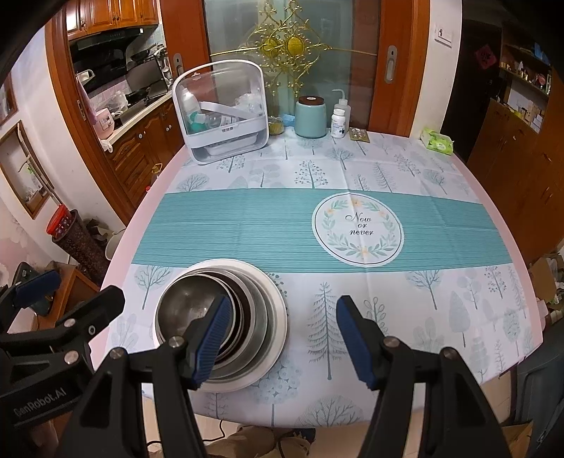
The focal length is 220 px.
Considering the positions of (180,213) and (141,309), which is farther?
(180,213)

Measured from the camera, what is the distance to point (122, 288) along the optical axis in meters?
0.347

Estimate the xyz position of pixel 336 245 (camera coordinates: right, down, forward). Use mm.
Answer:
(103, 31, 399)

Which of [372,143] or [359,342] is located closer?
[359,342]

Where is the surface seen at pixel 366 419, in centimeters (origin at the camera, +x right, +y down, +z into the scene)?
(12.1, 26.7, 19.7)

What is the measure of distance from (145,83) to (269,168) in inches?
84.18

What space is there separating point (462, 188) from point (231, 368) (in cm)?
79.2

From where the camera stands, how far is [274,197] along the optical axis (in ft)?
1.612

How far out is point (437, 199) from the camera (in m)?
0.482

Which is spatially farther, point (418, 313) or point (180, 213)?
point (180, 213)

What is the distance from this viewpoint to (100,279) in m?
1.051

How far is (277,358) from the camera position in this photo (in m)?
0.263

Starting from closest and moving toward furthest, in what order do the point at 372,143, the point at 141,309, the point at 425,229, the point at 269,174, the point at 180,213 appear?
the point at 141,309
the point at 425,229
the point at 180,213
the point at 269,174
the point at 372,143

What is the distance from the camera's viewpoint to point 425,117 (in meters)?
0.651

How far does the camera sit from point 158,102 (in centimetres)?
137.6

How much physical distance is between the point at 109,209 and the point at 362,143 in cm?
145.1

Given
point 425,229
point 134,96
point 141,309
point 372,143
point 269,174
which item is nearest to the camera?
point 141,309

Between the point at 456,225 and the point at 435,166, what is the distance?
0.289 meters

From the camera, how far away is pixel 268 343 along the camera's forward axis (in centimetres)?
27.4

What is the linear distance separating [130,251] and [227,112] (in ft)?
1.423

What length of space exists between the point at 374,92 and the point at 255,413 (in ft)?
3.162

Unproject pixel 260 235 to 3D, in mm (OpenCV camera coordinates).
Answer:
(-42, 13, 421)

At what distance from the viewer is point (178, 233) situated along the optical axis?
436 mm
